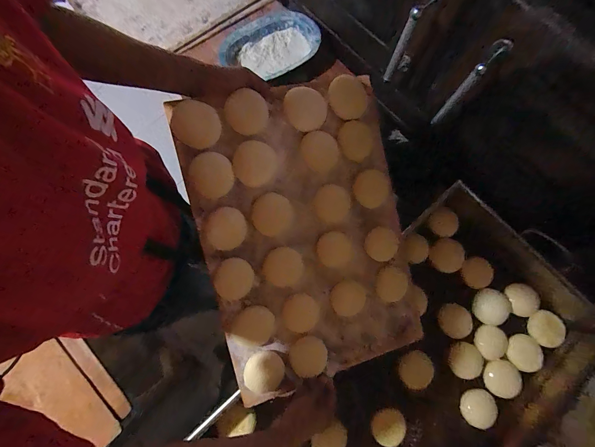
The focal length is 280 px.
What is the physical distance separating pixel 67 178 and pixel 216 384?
50.31 inches

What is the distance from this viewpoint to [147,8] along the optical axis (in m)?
1.03

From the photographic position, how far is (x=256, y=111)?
567 millimetres

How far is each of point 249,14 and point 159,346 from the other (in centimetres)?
133.5

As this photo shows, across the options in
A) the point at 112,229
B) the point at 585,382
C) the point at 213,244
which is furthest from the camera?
the point at 585,382

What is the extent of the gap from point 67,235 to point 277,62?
94.6cm

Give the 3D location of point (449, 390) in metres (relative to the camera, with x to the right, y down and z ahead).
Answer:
(0.365, 0.401, 0.680)

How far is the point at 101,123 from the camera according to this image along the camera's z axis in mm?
333

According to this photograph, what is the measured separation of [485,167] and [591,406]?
62.4 cm

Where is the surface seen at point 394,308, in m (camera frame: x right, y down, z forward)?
(0.219, 0.191, 0.639)

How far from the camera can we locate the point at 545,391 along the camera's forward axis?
0.64 meters

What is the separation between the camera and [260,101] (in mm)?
559

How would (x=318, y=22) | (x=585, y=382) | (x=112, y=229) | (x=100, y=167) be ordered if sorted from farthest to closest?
(x=318, y=22) → (x=585, y=382) → (x=112, y=229) → (x=100, y=167)

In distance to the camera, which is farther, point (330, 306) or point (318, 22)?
point (318, 22)

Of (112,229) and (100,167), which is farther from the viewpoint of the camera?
(112,229)

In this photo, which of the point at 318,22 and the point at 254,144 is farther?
the point at 318,22

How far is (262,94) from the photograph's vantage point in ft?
1.82

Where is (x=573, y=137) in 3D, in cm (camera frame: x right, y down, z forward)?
(65.8, -20.6, 67.7)

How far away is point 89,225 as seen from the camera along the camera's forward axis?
31.1cm

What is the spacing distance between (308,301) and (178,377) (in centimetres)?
86.5

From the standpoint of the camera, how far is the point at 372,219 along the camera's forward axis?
621 mm

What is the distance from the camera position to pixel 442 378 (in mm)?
692

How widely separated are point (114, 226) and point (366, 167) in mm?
468
